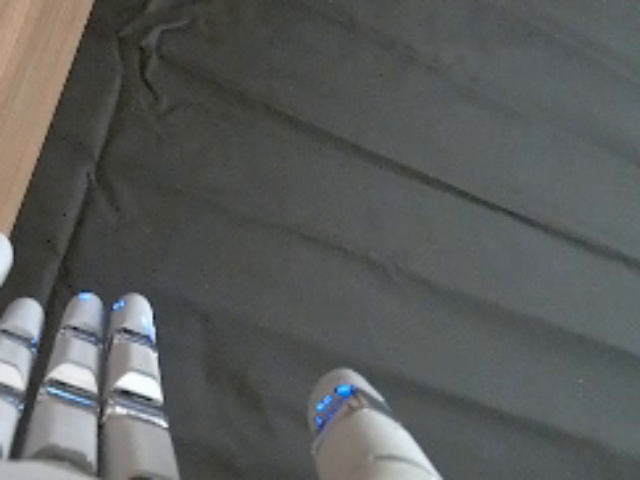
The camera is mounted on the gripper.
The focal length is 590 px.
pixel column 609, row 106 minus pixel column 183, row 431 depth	8.7 inches
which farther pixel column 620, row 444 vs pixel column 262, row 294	Pixel column 620, row 444
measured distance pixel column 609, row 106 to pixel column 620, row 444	11.9 inches
